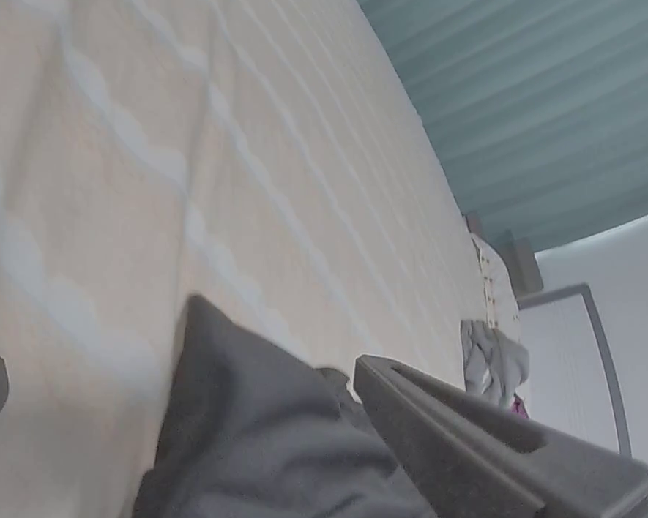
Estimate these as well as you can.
* **closest between pixel (x=114, y=129) and pixel (x=411, y=126):** pixel (x=114, y=129)
* **camera depth of pixel (x=249, y=299):** 199 millimeters
* **pixel (x=312, y=230) z distance from camera:** 285 millimeters
* **depth excess of pixel (x=473, y=244) over pixel (x=42, y=317):** 1507 millimeters
* **depth reading for pixel (x=118, y=37):** 142 millimeters
